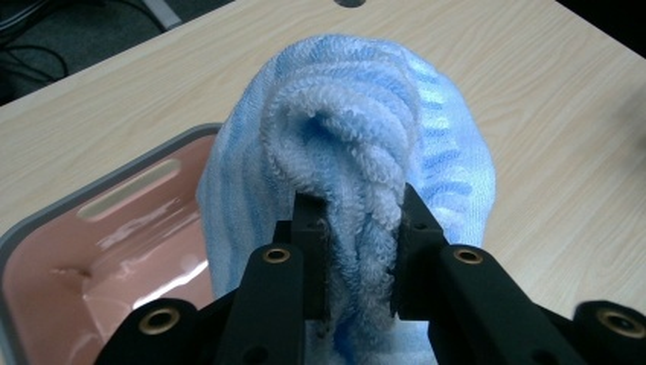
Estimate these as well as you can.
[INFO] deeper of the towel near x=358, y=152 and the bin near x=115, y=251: The bin
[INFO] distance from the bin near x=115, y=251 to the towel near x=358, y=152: 297 mm
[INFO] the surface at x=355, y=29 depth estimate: 445 mm
